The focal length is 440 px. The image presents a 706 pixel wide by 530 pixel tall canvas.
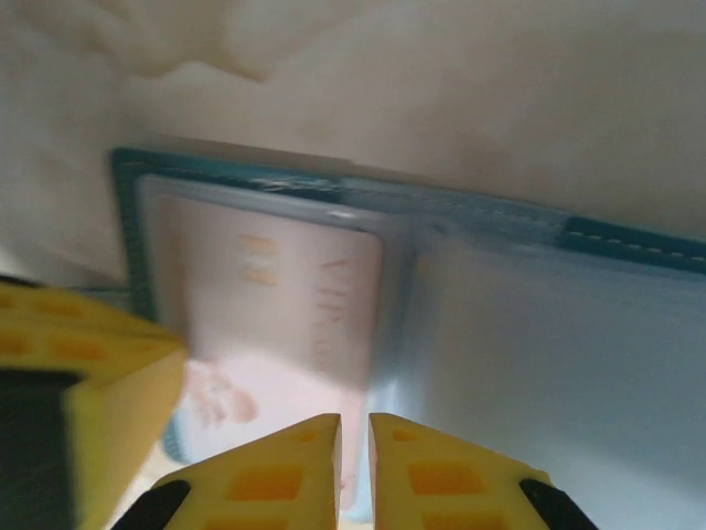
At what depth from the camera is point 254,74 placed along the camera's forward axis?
0.087 meters

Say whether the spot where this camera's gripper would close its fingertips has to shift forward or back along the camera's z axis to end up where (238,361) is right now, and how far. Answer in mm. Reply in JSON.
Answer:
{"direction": "forward", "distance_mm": 21}

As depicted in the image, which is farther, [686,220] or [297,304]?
[297,304]

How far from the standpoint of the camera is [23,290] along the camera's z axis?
96 mm

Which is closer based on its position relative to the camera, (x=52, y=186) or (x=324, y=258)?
(x=324, y=258)

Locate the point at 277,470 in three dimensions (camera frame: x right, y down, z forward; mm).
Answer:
(-12, 33, 70)

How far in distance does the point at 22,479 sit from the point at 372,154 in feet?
0.271

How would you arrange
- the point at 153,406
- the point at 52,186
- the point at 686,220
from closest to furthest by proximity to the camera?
the point at 686,220, the point at 153,406, the point at 52,186

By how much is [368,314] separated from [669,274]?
0.192 feet

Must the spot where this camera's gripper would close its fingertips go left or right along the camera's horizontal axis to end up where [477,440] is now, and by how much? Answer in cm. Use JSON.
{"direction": "right", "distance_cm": 3.0}

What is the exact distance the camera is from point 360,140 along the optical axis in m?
0.086

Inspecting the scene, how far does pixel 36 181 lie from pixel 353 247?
0.093m

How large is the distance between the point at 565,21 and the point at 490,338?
61 millimetres

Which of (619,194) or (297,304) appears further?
(297,304)

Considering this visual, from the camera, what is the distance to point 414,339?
0.330ft

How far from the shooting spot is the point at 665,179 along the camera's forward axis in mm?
73

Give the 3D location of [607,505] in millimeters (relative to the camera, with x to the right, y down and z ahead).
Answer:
(61, 57, 103)

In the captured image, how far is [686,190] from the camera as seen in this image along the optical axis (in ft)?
0.238

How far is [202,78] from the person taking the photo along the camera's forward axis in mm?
91

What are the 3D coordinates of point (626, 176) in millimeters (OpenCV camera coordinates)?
(47, -16, 74)

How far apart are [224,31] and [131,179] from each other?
0.043 meters

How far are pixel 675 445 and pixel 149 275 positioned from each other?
13.1cm

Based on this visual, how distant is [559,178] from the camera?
0.078 meters

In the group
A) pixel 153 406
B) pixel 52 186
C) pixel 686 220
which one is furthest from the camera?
pixel 52 186

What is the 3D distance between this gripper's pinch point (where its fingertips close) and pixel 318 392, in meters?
0.021

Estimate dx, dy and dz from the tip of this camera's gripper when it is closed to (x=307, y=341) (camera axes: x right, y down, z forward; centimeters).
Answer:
(-1.2, -1.8, 1.3)

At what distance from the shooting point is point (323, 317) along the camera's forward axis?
0.334 feet
